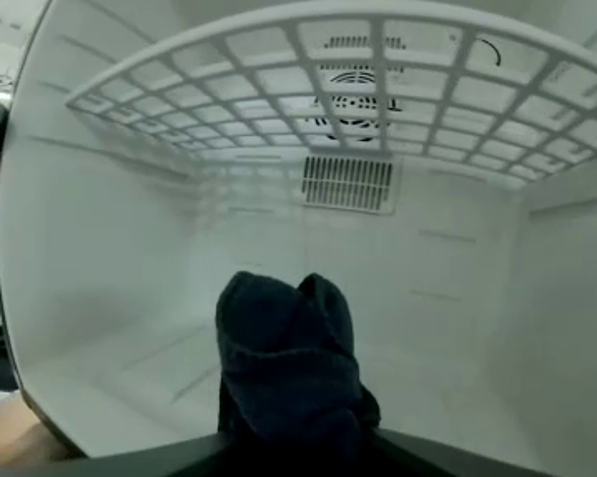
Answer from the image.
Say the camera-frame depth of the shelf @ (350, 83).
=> 5.4 inches.
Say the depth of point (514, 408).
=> 4.7 inches.
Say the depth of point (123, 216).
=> 8.5 inches.
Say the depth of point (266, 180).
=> 11.2 inches.
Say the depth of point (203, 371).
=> 7.4 inches.
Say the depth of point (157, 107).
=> 7.2 inches.
